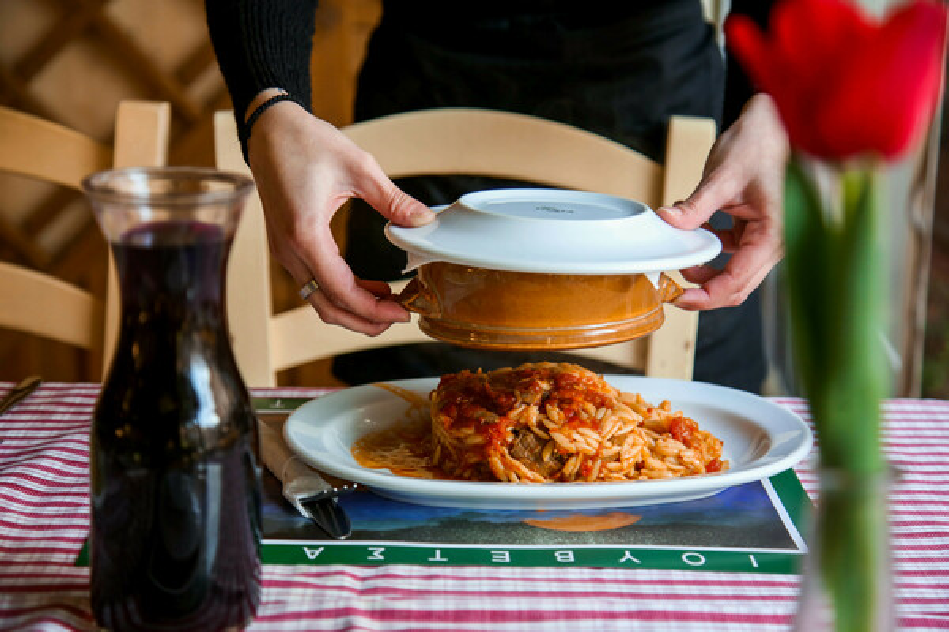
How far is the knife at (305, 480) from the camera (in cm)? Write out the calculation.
Edge pixels: (257, 417), (348, 536)
Physical span parallel to the image plane ≈ 9.7 cm
Apparent span = √((348 − 257)² + (536 − 417)²) = 150 px
Focal length ≈ 990 px
Depth = focal length × physical span ÷ apparent span = 990 × 9.7 ÷ 150 = 64.0 cm
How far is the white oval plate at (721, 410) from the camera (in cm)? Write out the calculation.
Edge pixels: (285, 443), (812, 433)
Physical span parallel to the image plane ≈ 39.0 cm
Apparent span = √((812 − 285)² + (443 − 433)²) = 527 px
Depth = focal length × physical span ÷ apparent span = 990 × 39.0 ÷ 527 = 73.3 cm
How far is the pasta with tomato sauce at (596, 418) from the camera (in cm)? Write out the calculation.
Edge pixels: (431, 444), (723, 444)
Physical span parallel to the image plane ≈ 20.4 cm
Apparent span = 723 − 431 = 292 px
Depth = focal length × physical span ÷ apparent span = 990 × 20.4 ÷ 292 = 69.2 cm
